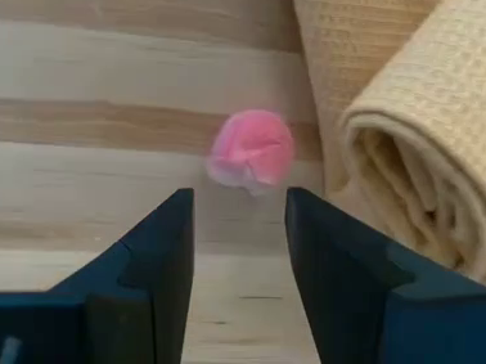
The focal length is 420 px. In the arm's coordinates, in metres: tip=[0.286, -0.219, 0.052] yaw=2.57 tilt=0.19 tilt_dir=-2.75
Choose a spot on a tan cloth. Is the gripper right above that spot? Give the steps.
Tan cloth: at (468, 139)
Spot straight below the gripper: (225, 165)
Gap right in the picture ≈ 0.055 m
Gap up in the picture ≈ 0.019 m
Picture right, in the arm's axes = (cos(yaw), sin(yaw)) = (cos(2.57), sin(2.57)) = (-0.841, 0.541)
Picture up, in the arm's axes = (-sin(yaw), cos(yaw)) = (-0.541, -0.841)
Move = gap right × picture right + gap up × picture up = 0.055 × (-0.841, 0.541) + 0.019 × (-0.541, -0.841) = (-0.057, 0.014) m
New position = tip + move = (0.286, -0.219) + (-0.057, 0.014) = (0.229, -0.205) m
Distance to move = √((-0.057)² + 0.014²) = 0.059 m
Lined up (within 0.02 m)? 0.059 ≥ 0.02, so no
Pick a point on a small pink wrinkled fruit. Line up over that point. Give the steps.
Small pink wrinkled fruit: at (253, 147)
Spot straight below the gripper: (225, 165)
Gap right in the picture ≈ 0.010 m
Gap up in the picture ≈ 0.006 m
Picture right, in the arm's axes = (cos(yaw), sin(yaw)) = (cos(2.57), sin(2.57)) = (-0.841, 0.541)
Picture up, in the arm's axes = (-sin(yaw), cos(yaw)) = (-0.541, -0.841)
Move = gap right × picture right + gap up × picture up = 0.010 × (-0.841, 0.541) + 0.006 × (-0.541, -0.841) = (-0.012, 0.000) m
New position = tip + move = (0.286, -0.219) + (-0.012, 0.000) = (0.274, -0.219) m
Distance to move = √((-0.012)² + 0.000²) = 0.012 m
Lined up to begin with (within 0.02 m)? 0.012 < 0.02, so yes
